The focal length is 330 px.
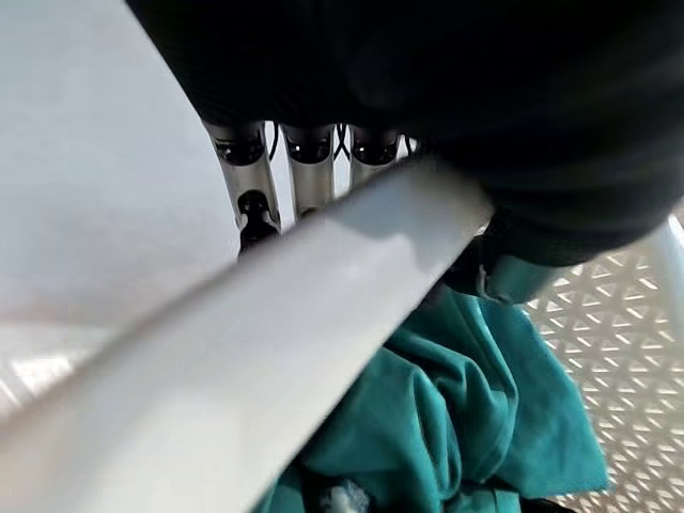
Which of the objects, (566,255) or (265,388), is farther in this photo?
(566,255)

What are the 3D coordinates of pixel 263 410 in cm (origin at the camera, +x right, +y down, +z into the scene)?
(-1.6, 2.5, 6.1)

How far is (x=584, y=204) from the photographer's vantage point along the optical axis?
6.9 centimetres

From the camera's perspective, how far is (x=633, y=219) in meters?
0.070

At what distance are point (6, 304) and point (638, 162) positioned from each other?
0.674 metres

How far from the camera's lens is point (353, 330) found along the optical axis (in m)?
0.069

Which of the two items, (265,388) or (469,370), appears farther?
(469,370)

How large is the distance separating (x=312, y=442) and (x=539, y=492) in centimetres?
11.2

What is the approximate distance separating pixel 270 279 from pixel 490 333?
130 millimetres

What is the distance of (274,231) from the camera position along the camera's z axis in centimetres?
14.3

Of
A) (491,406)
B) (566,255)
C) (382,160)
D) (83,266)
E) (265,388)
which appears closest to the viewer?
(265,388)

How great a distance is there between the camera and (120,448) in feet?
0.166

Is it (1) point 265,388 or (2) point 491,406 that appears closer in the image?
(1) point 265,388

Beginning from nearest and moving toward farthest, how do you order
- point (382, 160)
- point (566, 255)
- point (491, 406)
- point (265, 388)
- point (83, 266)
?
point (265, 388) < point (566, 255) < point (382, 160) < point (491, 406) < point (83, 266)

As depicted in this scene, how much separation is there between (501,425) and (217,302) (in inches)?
5.07

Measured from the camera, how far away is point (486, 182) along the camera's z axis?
77mm

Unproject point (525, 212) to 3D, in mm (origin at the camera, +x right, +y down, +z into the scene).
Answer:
(41, -15, 78)

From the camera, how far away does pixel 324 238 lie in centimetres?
6.8

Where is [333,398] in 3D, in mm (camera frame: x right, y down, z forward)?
(-3, 25, 68)

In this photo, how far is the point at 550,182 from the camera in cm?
6.7

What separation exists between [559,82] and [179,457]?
8.3 cm

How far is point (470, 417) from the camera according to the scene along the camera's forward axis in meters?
0.139
